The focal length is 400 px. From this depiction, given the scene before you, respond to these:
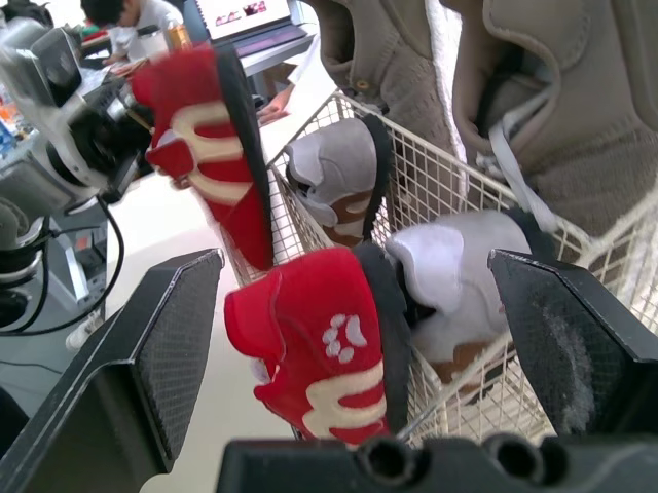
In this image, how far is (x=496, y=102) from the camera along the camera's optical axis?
0.169 meters

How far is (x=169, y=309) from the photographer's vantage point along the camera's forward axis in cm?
7.0

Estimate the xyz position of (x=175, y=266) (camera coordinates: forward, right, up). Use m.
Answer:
(0.080, -0.031, -0.004)

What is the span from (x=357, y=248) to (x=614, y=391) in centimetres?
11.6

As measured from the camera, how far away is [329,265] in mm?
151

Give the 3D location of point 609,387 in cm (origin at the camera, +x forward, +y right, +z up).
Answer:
(6.2, 4.3, -2.2)

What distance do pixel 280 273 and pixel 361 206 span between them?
144 mm

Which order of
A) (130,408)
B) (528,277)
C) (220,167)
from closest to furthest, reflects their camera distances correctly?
(130,408), (528,277), (220,167)

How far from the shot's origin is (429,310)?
16.4cm

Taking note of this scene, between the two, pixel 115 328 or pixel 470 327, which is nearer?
pixel 115 328

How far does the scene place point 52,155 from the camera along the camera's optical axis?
293mm

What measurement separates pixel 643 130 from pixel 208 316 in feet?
0.488

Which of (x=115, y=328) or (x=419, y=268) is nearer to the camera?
(x=115, y=328)

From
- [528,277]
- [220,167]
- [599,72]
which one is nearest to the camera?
[528,277]

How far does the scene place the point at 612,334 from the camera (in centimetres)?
6.2

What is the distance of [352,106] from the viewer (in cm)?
31.4

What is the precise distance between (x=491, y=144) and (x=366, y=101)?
15.9cm

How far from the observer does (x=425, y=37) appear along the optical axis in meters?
0.249

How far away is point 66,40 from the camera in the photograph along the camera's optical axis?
264 mm

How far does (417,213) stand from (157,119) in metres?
0.182

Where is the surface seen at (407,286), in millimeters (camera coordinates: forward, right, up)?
(161, 31, -16)

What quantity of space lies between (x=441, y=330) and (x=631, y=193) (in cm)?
8.8

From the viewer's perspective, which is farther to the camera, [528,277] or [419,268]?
[419,268]
